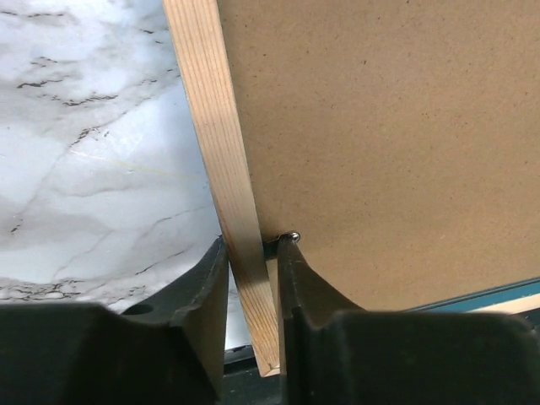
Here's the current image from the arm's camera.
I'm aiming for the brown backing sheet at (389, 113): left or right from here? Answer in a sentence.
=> Compared with the jaws, the brown backing sheet at (389, 113) is off to the right.
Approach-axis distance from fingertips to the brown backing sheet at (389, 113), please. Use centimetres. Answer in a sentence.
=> Only counting the approach direction, the brown backing sheet at (389, 113) is forward of the fingertip plane by 3.1 cm.
